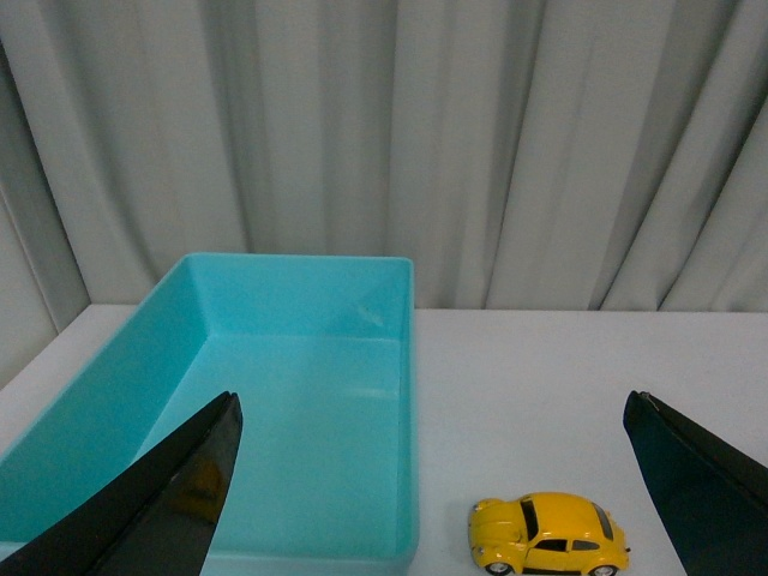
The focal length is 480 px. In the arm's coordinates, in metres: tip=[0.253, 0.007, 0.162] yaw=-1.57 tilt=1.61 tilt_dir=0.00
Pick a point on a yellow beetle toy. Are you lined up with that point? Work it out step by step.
Yellow beetle toy: pixel (551, 535)
Going straight down, the gripper lands: below the image
Error right in the image ≈ 0.104 m
Error up in the image ≈ 0.118 m
Image right, in the arm's axes = (cos(yaw), sin(yaw)) = (cos(-1.57), sin(-1.57)) = (0.001, -1.000)
Image up, in the arm's axes = (-sin(yaw), cos(yaw)) = (1.000, 0.001)
Move = error right × image right + error up × image up = 0.104 × (0.001, -1.000) + 0.118 × (1.000, 0.001) = (0.118, -0.104) m
Goal = tip + move = (0.253, 0.007) + (0.118, -0.104) = (0.371, -0.097) m
Distance to move = √(0.118² + (-0.104)²) = 0.157 m
Lined up (within 0.02 m)? 0.157 ≥ 0.02, so no
